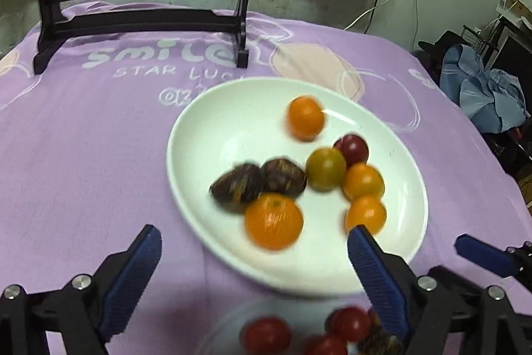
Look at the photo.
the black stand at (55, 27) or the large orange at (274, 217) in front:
the large orange
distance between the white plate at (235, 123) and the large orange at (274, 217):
13.4 cm
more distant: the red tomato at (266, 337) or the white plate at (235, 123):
the white plate
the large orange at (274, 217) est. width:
4.1 cm
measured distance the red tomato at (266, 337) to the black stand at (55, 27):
52.2 cm
